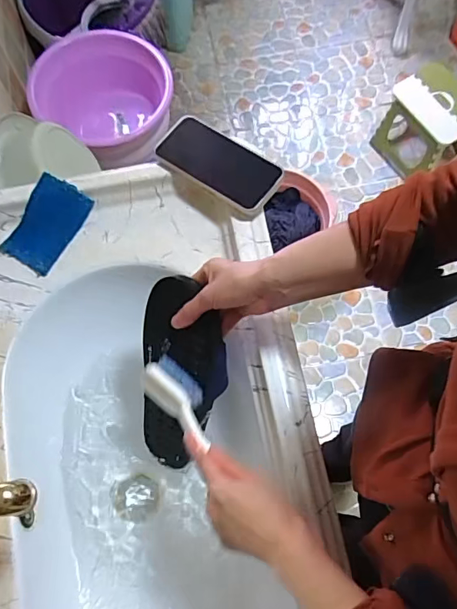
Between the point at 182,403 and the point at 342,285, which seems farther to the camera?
the point at 182,403

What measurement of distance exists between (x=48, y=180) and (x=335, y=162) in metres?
1.30

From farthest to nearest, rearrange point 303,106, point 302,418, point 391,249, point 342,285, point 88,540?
point 303,106
point 88,540
point 302,418
point 342,285
point 391,249

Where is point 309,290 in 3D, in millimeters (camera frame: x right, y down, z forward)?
(81, -11, 466)

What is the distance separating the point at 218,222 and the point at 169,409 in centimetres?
25.2

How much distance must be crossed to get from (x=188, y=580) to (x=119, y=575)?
0.306 feet

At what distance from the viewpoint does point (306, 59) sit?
1945 mm

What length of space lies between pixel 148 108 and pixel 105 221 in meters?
0.94

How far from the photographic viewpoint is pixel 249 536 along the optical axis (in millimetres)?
390

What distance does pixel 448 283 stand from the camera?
423 mm

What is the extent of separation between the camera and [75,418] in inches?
25.31

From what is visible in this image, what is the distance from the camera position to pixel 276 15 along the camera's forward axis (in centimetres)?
208.0

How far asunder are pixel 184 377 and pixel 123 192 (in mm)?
263

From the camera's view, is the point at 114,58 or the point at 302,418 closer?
the point at 302,418

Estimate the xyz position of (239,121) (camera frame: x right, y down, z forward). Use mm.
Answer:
(45, -646, 1832)

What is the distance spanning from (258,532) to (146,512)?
261mm

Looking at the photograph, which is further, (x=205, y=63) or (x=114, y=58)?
(x=205, y=63)

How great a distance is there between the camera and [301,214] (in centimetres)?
152.5

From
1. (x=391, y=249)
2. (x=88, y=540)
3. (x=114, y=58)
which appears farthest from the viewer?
(x=114, y=58)

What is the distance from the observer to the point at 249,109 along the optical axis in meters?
1.86

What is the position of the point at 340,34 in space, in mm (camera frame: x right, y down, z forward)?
(444, -1027, 2011)

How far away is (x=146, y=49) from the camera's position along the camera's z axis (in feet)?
4.30

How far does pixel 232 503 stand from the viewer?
0.41m
